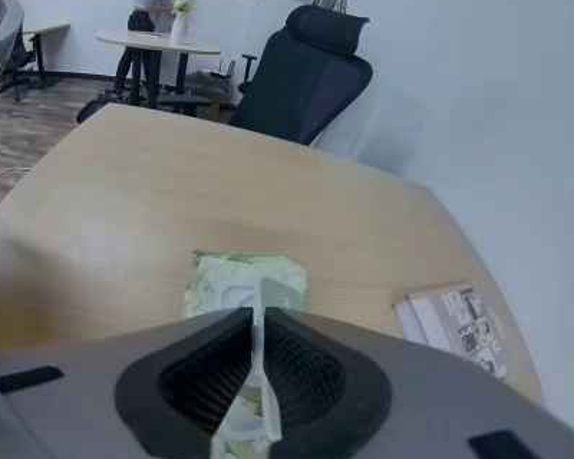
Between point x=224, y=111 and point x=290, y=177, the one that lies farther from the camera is point x=224, y=111.
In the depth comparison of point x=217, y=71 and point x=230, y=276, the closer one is point x=230, y=276.
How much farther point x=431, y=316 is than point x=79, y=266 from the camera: 97mm.
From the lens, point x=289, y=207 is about 343mm away.
